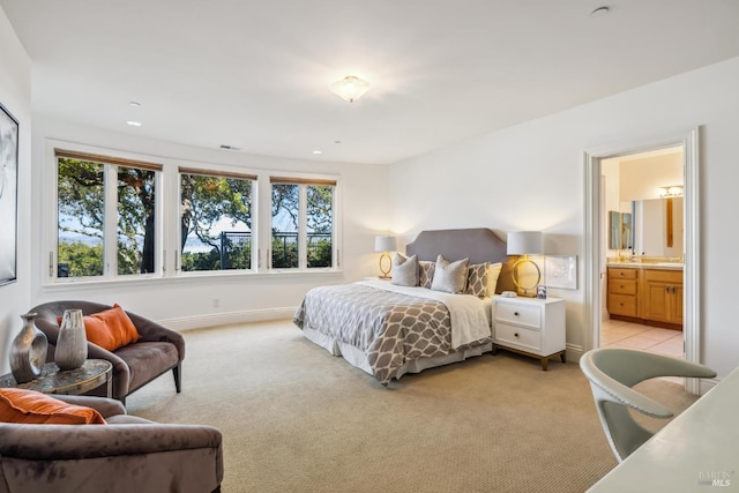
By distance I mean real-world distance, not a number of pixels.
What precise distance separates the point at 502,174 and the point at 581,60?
1.83m

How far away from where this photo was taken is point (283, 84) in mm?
3139

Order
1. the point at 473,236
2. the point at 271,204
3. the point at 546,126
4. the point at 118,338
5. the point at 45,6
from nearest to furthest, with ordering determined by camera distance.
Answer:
the point at 45,6, the point at 118,338, the point at 546,126, the point at 473,236, the point at 271,204

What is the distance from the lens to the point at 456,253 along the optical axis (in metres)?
4.91

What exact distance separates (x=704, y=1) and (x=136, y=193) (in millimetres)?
5741

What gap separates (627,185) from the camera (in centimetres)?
589

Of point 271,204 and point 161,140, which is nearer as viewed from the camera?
point 161,140

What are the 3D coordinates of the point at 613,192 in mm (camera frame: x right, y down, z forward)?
(3934, -874, 5832)

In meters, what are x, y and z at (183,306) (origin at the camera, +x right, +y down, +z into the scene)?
(-2.60, 0.84, 5.05)

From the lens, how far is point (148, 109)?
370cm

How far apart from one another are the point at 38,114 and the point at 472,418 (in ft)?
17.1

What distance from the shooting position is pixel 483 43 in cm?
248

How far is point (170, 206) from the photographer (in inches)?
196

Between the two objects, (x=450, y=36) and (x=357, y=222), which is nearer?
(x=450, y=36)

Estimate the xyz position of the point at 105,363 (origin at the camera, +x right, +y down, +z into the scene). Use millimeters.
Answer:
(-1569, 693, 2152)

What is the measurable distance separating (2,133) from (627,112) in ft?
15.2

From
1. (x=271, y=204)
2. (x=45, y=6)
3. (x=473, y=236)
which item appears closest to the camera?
(x=45, y=6)

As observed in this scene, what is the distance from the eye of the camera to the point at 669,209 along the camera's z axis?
18.0 feet

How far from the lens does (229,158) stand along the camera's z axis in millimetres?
5426

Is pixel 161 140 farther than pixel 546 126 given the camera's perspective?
Yes

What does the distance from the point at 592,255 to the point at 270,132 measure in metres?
3.88

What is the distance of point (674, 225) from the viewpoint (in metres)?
5.45

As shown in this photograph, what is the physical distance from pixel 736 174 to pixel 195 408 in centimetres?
442
